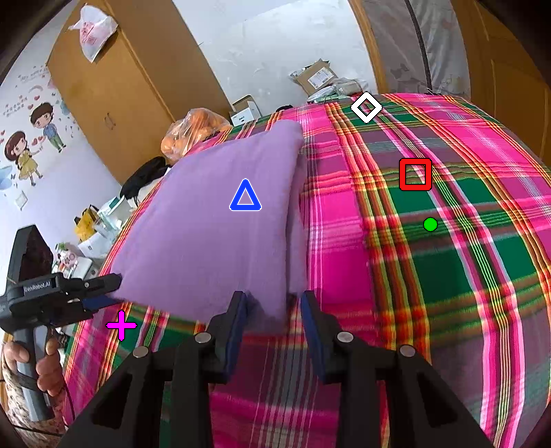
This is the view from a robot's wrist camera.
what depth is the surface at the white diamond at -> 29.7 cm
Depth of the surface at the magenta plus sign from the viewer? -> 17.7 cm
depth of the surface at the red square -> 15.6 cm
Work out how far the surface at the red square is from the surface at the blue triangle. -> 15.6 cm
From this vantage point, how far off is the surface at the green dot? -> 12.1 cm
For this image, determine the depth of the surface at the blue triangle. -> 16.9 cm
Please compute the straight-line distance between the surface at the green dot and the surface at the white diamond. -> 29.5 cm
